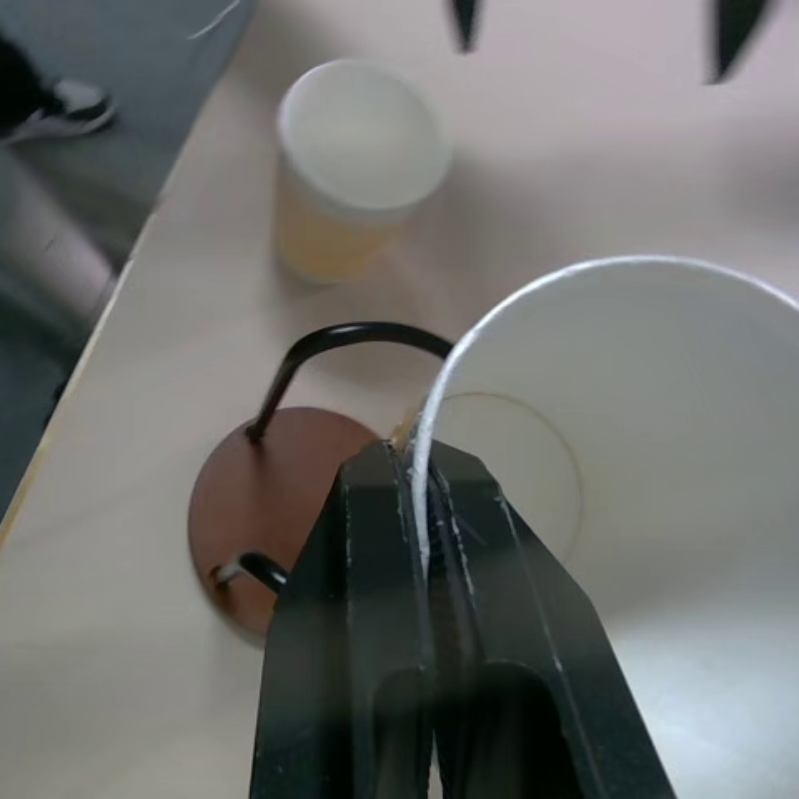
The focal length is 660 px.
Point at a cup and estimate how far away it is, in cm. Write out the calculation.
Location: (363, 142)
Endpoints: (276, 241), (408, 85)
Span in pixels = √((408 − 276)² + (241 − 85)²) = 204 px
True span ≈ 9.0 cm
Depth = focal length × true span / span in pixels = 660 × 9.0 / 204 = 29.1 cm
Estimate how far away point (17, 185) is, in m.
0.416
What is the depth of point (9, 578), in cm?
26.0
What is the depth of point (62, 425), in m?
0.283
